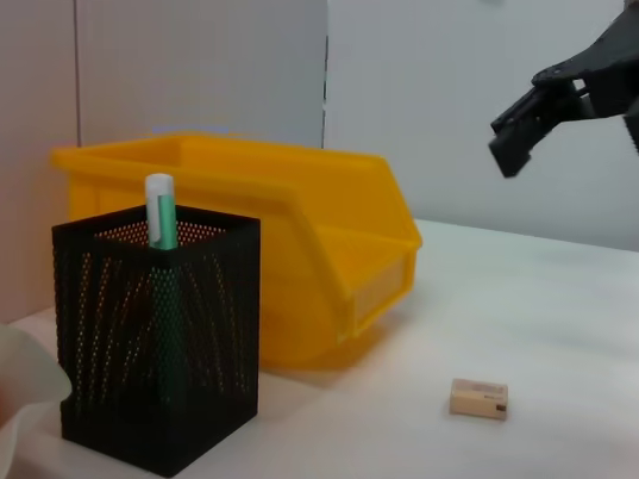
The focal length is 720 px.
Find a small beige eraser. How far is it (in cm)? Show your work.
Pixel: (474, 398)
Edge pixels: (451, 396), (506, 402)
Apparent size = √((506 − 451)² + (402 − 396)²) = 55 px
True size ≈ 3.0 cm
Depth = focal length × true size ÷ apparent size = 720 × 3.0 ÷ 55 = 39.3 cm
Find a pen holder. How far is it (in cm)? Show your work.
Pixel: (160, 324)
Edge pixels: (57, 344), (259, 339)
Apparent size = √((259 − 57)² + (344 − 339)²) = 202 px
True size ≈ 9.8 cm
Depth = focal length × true size ÷ apparent size = 720 × 9.8 ÷ 202 = 34.9 cm
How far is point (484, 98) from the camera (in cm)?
84.7
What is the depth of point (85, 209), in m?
0.485
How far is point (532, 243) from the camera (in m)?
0.784
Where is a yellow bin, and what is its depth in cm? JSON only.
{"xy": [342, 243], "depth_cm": 55.0}
